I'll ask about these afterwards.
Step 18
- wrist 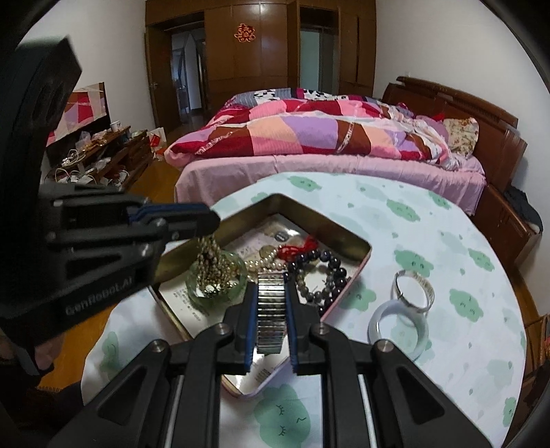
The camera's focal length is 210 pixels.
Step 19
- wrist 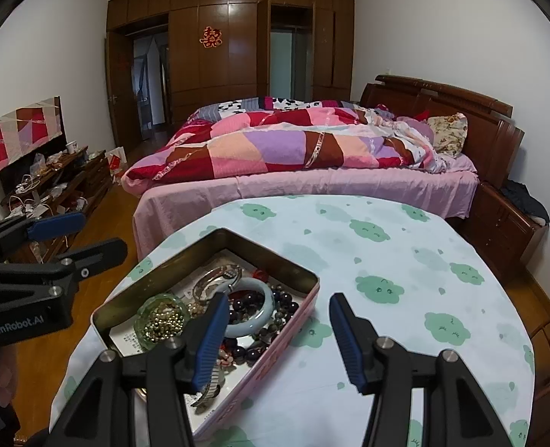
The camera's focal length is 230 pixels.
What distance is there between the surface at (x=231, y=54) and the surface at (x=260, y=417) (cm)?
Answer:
345.6
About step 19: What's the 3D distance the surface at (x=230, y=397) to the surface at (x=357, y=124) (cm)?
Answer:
139.0
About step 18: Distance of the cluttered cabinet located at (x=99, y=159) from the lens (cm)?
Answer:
125.5
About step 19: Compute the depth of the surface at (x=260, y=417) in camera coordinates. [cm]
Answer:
14.7
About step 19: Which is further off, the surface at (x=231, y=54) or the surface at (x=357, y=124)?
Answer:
surface at (x=231, y=54)
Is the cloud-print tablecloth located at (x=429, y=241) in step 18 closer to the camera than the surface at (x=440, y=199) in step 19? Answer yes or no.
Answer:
yes
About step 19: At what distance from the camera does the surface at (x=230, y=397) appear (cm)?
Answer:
12.8
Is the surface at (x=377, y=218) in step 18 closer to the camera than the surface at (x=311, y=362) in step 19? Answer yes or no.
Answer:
no
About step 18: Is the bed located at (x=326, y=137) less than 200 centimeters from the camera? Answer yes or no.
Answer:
yes
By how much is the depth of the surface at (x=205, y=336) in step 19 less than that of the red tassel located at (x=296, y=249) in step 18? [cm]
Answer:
16.8
